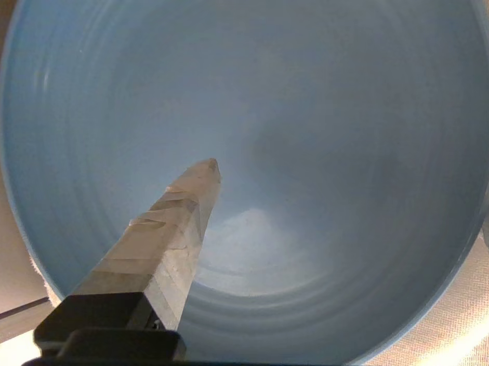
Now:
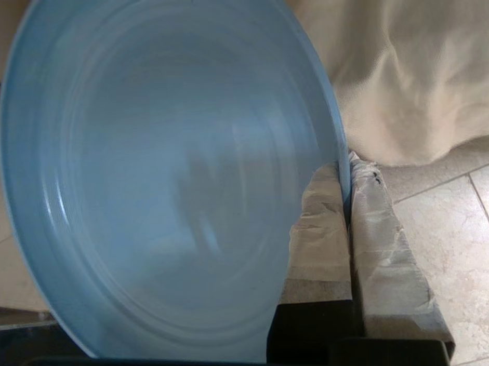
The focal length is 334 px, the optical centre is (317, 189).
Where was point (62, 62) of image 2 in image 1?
out of view
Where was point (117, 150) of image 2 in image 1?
out of view
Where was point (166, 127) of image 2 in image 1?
out of view
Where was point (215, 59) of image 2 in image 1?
out of view
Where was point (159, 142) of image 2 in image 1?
out of view
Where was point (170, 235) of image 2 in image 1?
out of view
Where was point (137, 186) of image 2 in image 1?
out of view
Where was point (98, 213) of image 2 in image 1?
out of view
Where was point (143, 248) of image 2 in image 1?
out of view
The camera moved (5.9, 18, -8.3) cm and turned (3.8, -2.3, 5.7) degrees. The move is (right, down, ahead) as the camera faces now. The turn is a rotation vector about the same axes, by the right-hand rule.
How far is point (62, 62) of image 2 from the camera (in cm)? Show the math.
In image 1: out of view, so can't triangulate
Estimated depth ~ 16.1 cm
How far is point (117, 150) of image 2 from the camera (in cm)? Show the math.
In image 1: out of view, so can't triangulate
Estimated depth ~ 18.0 cm
